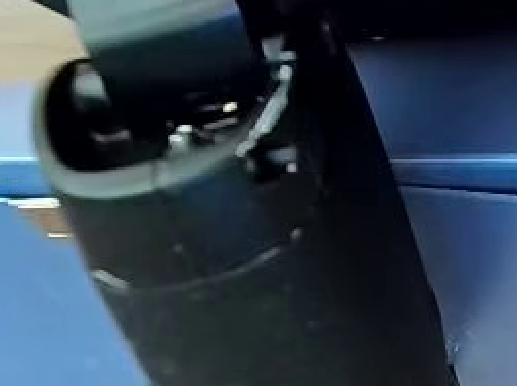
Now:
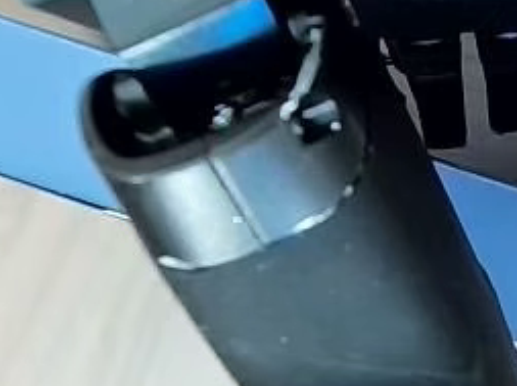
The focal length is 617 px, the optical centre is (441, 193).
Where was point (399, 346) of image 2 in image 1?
moved
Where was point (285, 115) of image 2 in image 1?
moved
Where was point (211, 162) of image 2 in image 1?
moved
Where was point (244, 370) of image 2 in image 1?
on the gripper
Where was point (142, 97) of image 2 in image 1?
on the gripper
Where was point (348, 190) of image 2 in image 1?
moved
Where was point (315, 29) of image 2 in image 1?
on the gripper
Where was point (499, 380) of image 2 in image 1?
on the gripper
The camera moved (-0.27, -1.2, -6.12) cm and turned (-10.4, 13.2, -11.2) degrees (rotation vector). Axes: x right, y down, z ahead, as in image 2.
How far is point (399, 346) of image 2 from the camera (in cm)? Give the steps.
Match in image 1: it moved, so can't triangulate
Depth ≈ 6.3 cm
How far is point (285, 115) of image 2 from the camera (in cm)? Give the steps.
Match in image 1: it moved, so can't triangulate
Depth ≈ 5.3 cm
